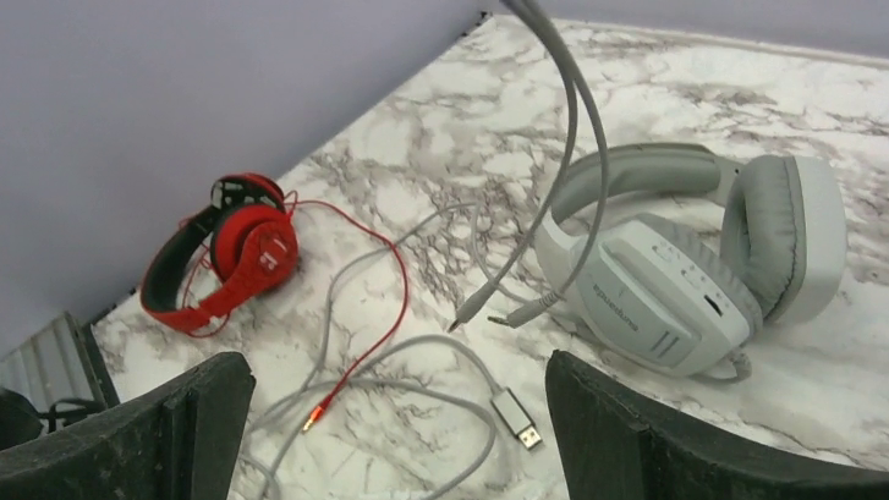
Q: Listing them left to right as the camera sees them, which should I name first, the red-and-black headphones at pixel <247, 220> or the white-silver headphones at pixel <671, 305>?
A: the red-and-black headphones
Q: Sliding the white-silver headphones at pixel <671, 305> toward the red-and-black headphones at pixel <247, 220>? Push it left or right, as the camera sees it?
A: left
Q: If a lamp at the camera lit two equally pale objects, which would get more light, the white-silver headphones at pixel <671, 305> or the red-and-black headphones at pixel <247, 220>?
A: the white-silver headphones
